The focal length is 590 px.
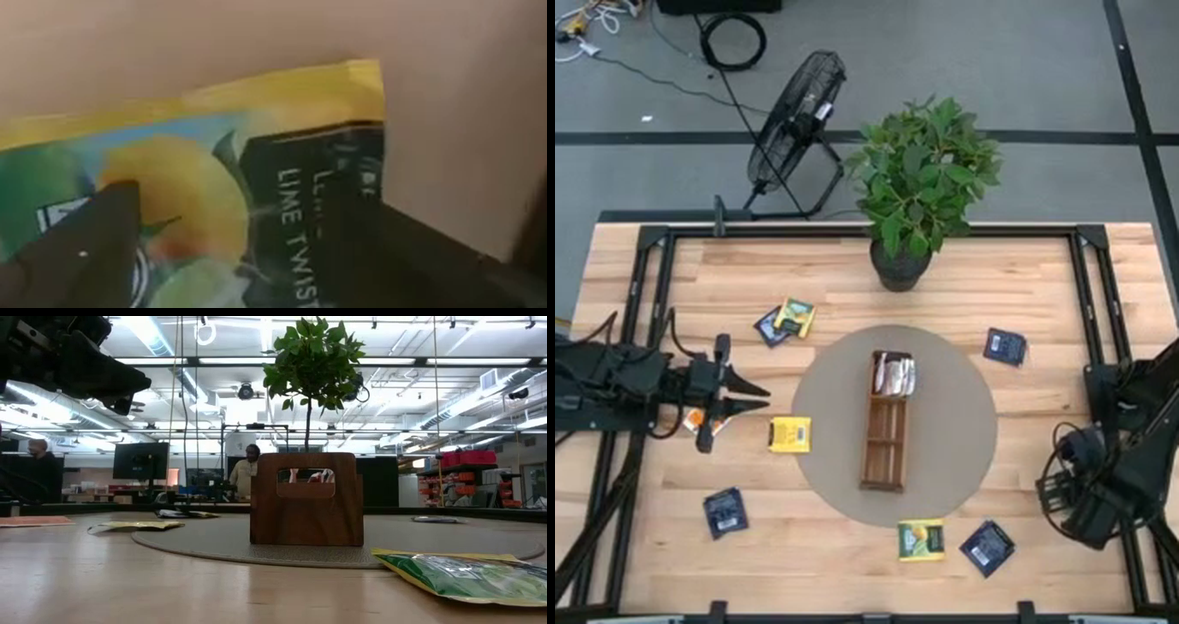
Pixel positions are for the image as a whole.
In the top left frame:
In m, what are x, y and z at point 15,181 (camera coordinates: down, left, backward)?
(0.005, 0.045, -0.096)

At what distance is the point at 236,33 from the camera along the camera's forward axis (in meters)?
0.097

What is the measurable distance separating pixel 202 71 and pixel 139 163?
19mm

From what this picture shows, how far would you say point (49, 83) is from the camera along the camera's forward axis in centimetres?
9.3

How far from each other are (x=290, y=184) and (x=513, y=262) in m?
0.051

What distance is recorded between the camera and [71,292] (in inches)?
2.46

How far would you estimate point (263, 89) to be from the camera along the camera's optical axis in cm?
10.0

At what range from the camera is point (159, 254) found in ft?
0.348

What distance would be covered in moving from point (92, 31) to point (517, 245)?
9.2 cm

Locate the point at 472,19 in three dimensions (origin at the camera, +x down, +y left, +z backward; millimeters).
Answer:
(-24, -34, -106)

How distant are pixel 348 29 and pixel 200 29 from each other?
25 millimetres

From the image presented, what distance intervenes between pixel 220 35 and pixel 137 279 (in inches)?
1.85

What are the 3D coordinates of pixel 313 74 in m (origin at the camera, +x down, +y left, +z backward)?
(-0.014, -0.007, -0.101)

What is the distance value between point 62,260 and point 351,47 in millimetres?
60

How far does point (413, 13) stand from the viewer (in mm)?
103

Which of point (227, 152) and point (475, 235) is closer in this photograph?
point (227, 152)

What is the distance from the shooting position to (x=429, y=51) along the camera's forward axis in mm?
106

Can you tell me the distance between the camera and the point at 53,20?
90mm

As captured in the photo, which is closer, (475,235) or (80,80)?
(80,80)

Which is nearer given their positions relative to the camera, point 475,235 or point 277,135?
point 277,135

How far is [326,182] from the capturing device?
0.108 m
